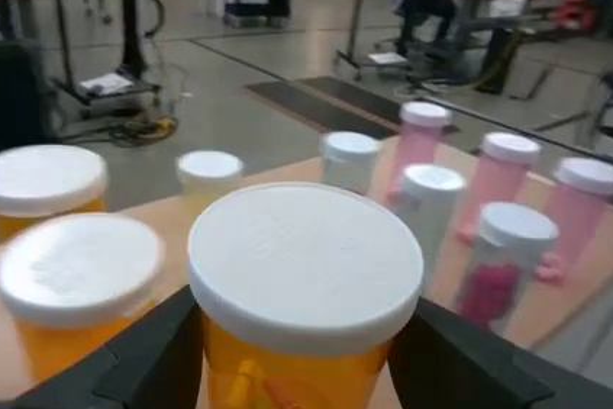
Question: If I poke the left side of the yellowish bottle at <36, 183>, as seen in the image, does it move closer to the white cap at <307, 264>?
Answer: Yes.

Question: After rotating the picture a whole turn, is the yellowish bottle at <36, 183> on the left or right of the white cap at <307, 264>?
Answer: Left.

Question: If the camera may only move in a straight line, which of the white cap at <307, 264> or the yellowish bottle at <36, 183> is the shorter trip to bump?
Answer: The white cap.

Question: Judging sizes from this photo as if everything were the same distance away, would you overestimate or underestimate the size of the white cap at <307, 264> relative to the yellowish bottle at <36, 183>?
Answer: Overestimate.

